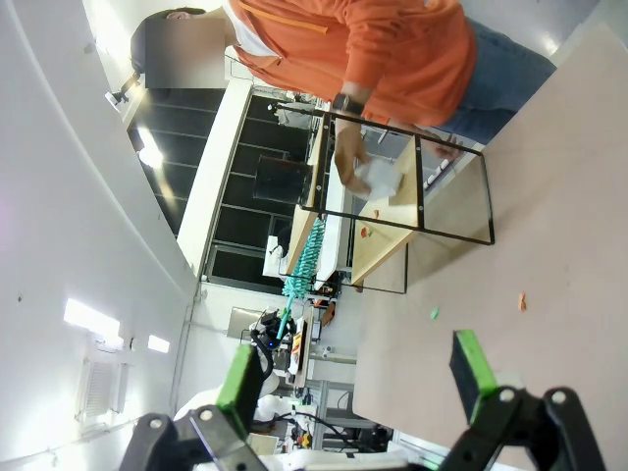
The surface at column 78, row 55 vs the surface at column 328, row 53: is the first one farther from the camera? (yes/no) yes
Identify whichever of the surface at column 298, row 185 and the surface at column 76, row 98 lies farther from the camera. surface at column 76, row 98
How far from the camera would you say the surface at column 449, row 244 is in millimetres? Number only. 791
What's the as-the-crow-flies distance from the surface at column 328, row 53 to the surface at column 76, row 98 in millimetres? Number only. 1981
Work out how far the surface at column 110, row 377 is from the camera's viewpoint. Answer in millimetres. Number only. 2806
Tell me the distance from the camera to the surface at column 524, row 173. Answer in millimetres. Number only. 522
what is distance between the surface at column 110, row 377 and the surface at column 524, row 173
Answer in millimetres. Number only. 3429
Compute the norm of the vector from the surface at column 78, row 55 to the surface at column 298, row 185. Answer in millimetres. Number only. 2055
